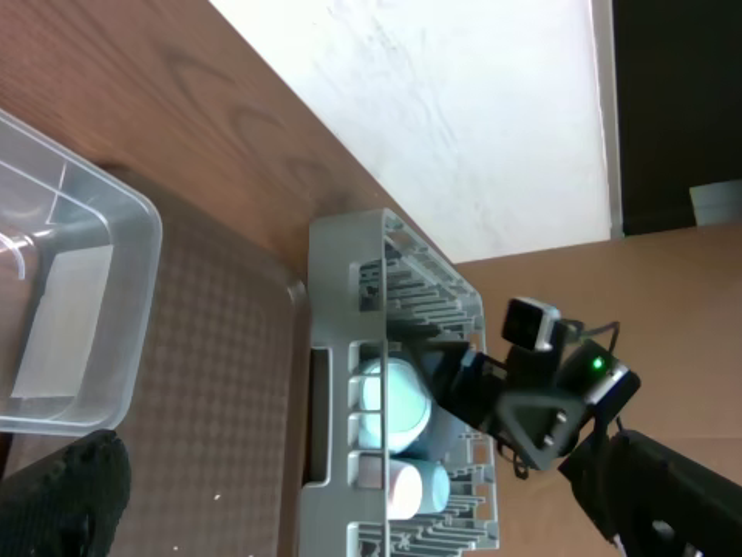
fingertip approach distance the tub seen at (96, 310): 18cm
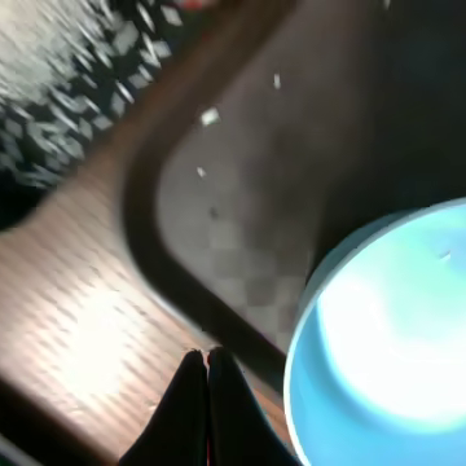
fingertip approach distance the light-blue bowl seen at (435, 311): 7cm
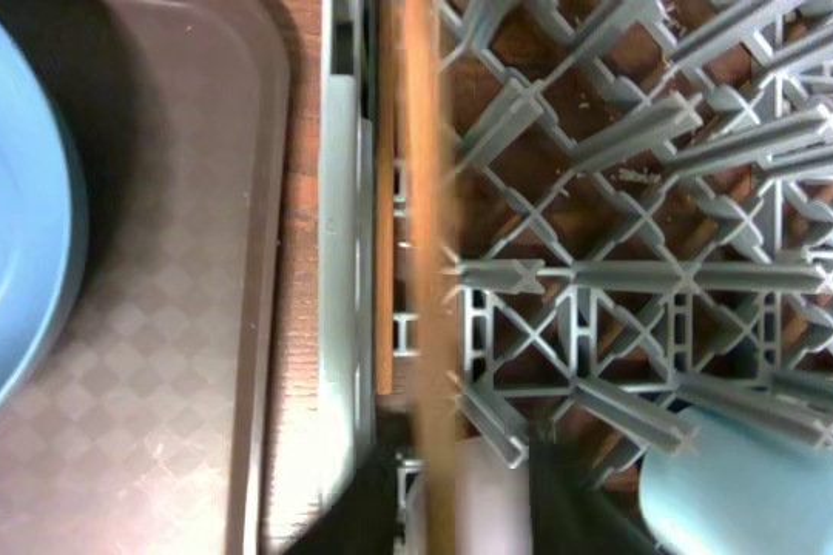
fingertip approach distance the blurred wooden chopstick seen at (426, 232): 6cm
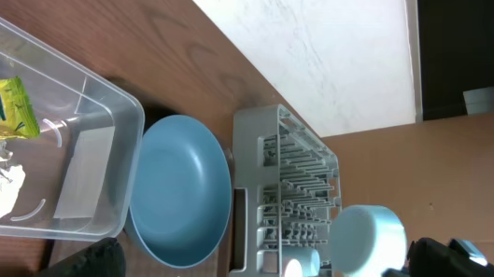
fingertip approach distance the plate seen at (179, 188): 31cm
